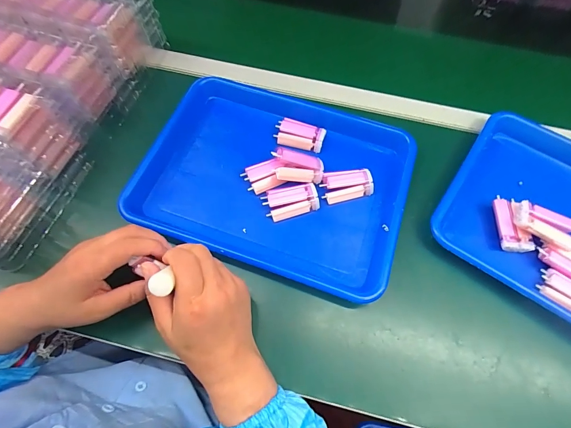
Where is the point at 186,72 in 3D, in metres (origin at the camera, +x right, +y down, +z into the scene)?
(-0.164, -0.234, 0.532)

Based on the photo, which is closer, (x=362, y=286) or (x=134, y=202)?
(x=362, y=286)

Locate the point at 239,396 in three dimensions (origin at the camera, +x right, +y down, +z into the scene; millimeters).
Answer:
(-42, 165, 292)

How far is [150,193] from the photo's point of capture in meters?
0.41

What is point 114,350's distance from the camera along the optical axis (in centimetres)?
42.3

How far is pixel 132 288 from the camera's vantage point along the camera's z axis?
326 millimetres

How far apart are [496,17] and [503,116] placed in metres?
0.36

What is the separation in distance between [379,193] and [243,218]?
0.599 ft

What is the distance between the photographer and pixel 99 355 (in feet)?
1.36

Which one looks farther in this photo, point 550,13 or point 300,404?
point 550,13

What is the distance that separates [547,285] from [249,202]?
0.37 meters

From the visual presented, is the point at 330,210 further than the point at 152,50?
No

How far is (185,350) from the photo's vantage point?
0.924 feet

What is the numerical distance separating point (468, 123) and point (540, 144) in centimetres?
10.2

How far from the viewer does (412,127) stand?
48.7cm

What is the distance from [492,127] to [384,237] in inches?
9.81

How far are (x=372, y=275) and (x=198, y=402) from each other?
10.50 inches

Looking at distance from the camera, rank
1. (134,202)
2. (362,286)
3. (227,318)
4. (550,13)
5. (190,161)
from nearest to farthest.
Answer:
(227,318), (362,286), (134,202), (190,161), (550,13)

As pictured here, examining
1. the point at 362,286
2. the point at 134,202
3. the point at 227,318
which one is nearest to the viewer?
the point at 227,318

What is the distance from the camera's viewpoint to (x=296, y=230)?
410 millimetres

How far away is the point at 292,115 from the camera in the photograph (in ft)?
1.58

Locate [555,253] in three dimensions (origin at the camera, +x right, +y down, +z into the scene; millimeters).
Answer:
(321, 47, 376)

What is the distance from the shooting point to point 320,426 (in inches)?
12.19
